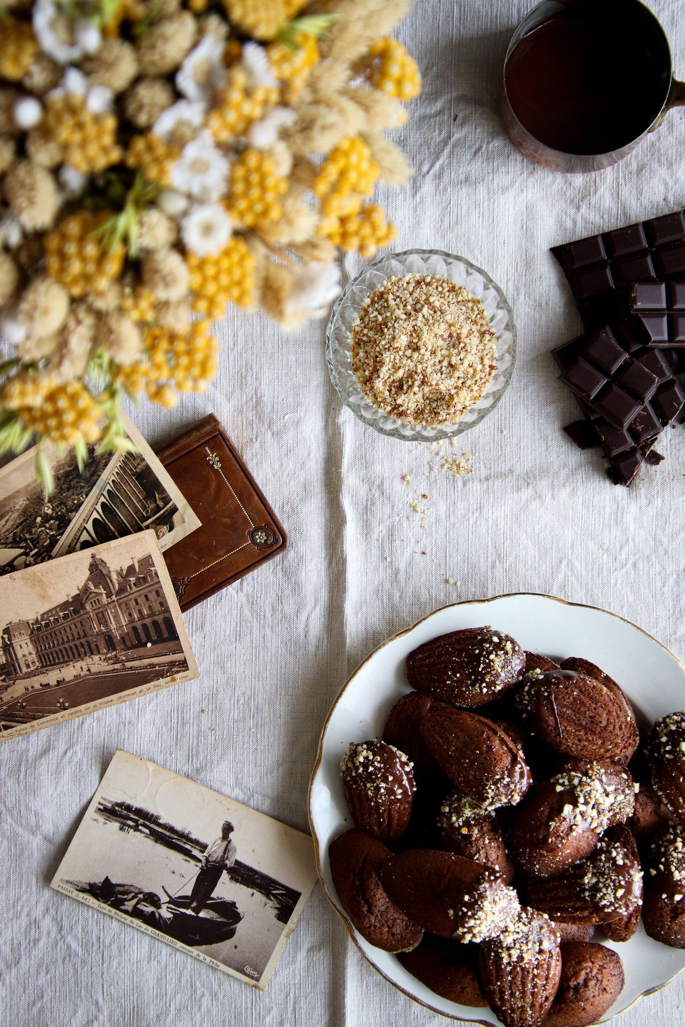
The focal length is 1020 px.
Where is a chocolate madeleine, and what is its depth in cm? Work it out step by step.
Location: (449, 894)
Endpoints: (381, 868), (510, 917)
Apparent size = √((510 - 381)² + (917 - 868)²) = 138 px
Physical size ≈ 7.5 cm
Depth = focal length · physical size / apparent size = 1020 · 7.5 / 138 = 55.4 cm
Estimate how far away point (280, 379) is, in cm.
63.7
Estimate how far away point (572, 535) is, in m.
0.645
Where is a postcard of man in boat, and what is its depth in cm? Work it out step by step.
Location: (189, 867)
Endpoints: (84, 815), (296, 922)
Apparent size = √((296 - 84)² + (922 - 815)²) = 237 px
Physical size ≈ 14.6 cm
Depth = focal length · physical size / apparent size = 1020 · 14.6 / 237 = 62.8 cm
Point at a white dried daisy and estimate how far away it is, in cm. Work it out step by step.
Location: (200, 169)
Endpoints: (200, 201), (202, 131)
Apparent size = √((202 - 200)² + (201 - 131)²) = 70 px
Physical size ≈ 2.5 cm
Depth = focal length · physical size / apparent size = 1020 · 2.5 / 70 = 36.4 cm
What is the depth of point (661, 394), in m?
0.626
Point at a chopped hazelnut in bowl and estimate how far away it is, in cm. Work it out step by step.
Location: (421, 344)
Endpoints: (372, 426), (472, 264)
Apparent size = √((472 - 372)² + (426 - 264)²) = 190 px
Physical size ≈ 11.2 cm
Depth = focal length · physical size / apparent size = 1020 · 11.2 / 190 = 60.1 cm
